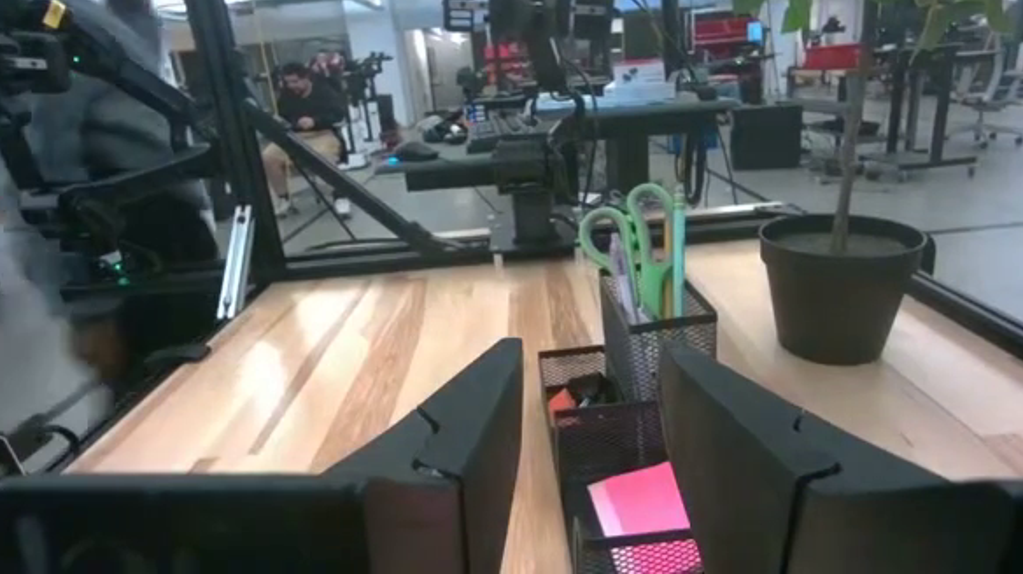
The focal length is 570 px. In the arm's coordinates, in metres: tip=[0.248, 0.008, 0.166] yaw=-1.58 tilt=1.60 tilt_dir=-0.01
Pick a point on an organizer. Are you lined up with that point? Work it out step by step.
Organizer: pixel (634, 340)
Where the gripper would land if lowered vertically: below the picture
Error right in the picture ≈ 0.041 m
Error up in the picture ≈ 0.203 m
Picture right, in the arm's axes = (cos(yaw), sin(yaw)) = (cos(-1.58), sin(-1.58)) = (-0.009, -1.000)
Picture up, in the arm's axes = (-sin(yaw), cos(yaw)) = (1.000, -0.009)
Move = error right × picture right + error up × picture up = 0.041 × (-0.009, -1.000) + 0.203 × (1.000, -0.009) = (0.203, -0.043) m
Goal = tip + move = (0.248, 0.008) + (0.203, -0.043) = (0.451, -0.035) m
Distance to move = √(0.203² + (-0.043)²) = 0.208 m
Lined up (within 0.02 m)? 0.208 ≥ 0.02, so no
